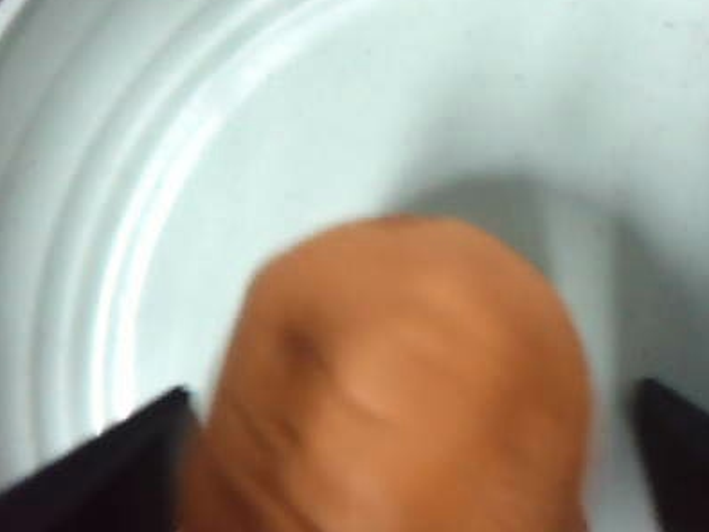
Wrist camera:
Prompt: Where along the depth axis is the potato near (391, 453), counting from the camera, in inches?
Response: Approximately 3.3 inches.

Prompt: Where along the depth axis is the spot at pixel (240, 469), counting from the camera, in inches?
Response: Approximately 3.5 inches.

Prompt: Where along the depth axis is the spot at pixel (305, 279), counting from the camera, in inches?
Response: Approximately 3.9 inches.

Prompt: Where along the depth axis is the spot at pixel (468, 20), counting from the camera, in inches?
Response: Approximately 4.8 inches.

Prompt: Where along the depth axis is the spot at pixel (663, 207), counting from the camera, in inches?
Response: Approximately 4.6 inches.

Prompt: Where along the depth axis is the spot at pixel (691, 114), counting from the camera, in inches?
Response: Approximately 4.5 inches.

